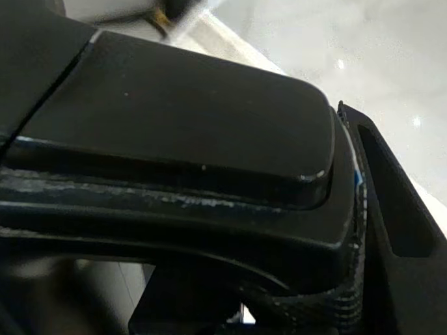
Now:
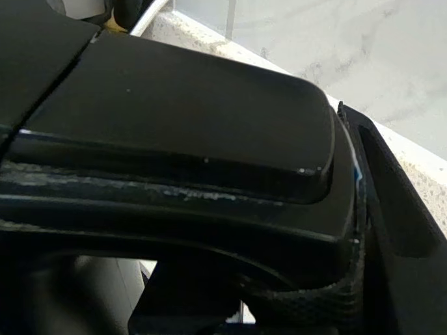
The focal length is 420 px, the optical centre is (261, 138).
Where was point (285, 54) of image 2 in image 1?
[281, 59]
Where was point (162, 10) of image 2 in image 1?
[199, 12]
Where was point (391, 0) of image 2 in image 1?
[347, 40]
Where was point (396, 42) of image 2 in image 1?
[349, 66]
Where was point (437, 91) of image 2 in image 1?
[370, 101]
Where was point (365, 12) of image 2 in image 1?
[332, 43]
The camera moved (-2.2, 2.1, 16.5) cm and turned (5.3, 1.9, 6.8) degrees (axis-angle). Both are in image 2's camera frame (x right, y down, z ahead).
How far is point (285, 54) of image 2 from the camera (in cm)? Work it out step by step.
Same point in image 1: (281, 59)
Lens distortion: small
Without the rotation = (281, 59) rotated by (-5.3, -1.9, -6.8) degrees = (260, 98)
Shift in y = 98 − 54 = 44 px
Pixels from centre = 98 − 138 = -40 px
Depth = (focal length × move down − pixels from centre × move ahead) ÷ shift = (420 × 2.1 − (-40) × 16.5) ÷ 44 = (882 − (-660)) ÷ 44 = 1542 ÷ 44 = 35.0 cm
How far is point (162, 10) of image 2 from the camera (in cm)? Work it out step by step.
Same point in image 1: (199, 12)
Lens distortion: small
Without the rotation = (199, 12) rotated by (-5.3, -1.9, -6.8) degrees = (174, 61)
Shift in y = 61 − 10 = 51 px
Pixels from centre = 61 − 138 = -77 px
Depth = (focal length × move down − pixels from centre × move ahead) ÷ shift = (420 × 2.1 − (-77) × 16.5) ÷ 51 = (882 − (-1270.5)) ÷ 51 = 2152.5 ÷ 51 = 42.2 cm
